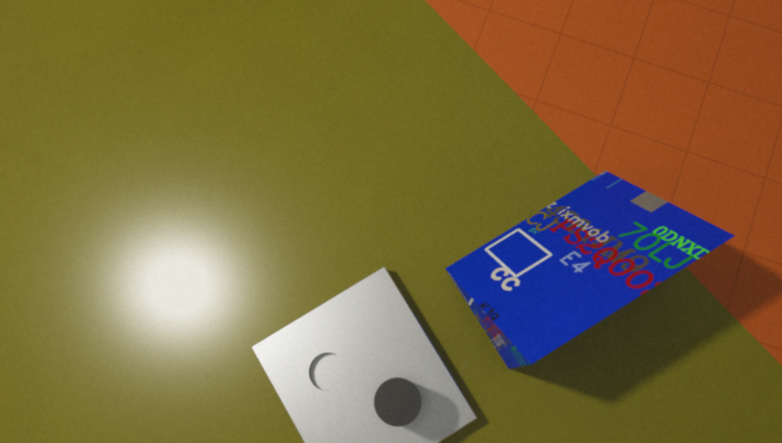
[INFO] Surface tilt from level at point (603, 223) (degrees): 52
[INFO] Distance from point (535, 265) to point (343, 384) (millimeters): 99
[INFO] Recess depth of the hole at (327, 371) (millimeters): 5
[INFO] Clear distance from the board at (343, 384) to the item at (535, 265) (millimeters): 24
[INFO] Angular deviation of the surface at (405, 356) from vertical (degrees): 90
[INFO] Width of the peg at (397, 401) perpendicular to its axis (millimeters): 19
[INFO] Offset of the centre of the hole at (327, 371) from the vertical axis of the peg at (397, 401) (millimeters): 34
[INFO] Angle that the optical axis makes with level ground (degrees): 77
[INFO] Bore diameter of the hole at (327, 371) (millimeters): 17
